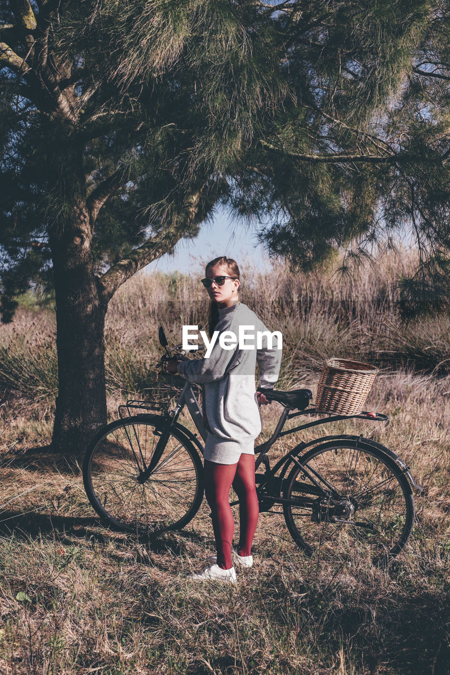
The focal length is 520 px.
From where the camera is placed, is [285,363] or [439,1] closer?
[439,1]

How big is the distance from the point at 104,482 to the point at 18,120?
2.72m

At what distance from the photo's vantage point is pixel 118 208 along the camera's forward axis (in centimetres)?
602

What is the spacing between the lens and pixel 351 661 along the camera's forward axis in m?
2.14

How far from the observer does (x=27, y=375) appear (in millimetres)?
6863

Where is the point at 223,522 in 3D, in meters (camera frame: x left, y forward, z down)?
(0.01, 2.63, 0.94)

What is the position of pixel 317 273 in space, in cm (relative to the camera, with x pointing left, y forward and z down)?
(-114, 638, -78)

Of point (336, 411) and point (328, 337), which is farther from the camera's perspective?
point (328, 337)

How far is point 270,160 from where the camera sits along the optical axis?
4.27 meters

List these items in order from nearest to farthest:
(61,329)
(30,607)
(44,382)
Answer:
(30,607) → (61,329) → (44,382)

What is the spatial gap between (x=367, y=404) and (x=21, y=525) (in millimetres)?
4135

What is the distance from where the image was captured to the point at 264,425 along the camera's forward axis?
5.42m

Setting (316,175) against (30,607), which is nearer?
(30,607)

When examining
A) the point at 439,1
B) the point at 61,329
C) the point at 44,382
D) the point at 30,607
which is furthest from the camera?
the point at 44,382

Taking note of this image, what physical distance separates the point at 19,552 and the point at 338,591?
177cm

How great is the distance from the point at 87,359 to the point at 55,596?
2360 mm

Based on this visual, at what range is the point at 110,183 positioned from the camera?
4.70 m

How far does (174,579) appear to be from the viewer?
2760mm

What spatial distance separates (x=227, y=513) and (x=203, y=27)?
9.56 ft

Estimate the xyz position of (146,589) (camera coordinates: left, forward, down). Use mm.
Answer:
(407, 2688, 1308)

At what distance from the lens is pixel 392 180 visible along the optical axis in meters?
4.14

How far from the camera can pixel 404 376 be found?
694cm

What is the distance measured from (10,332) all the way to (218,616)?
28.3 ft
